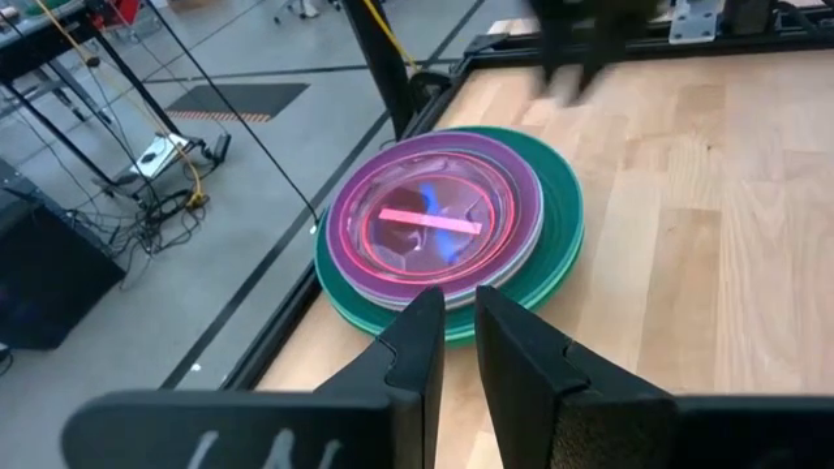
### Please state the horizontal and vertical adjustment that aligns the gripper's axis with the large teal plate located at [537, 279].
8.0cm to the right and 8.7cm down

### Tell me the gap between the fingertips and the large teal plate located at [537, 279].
roughly 23.5cm

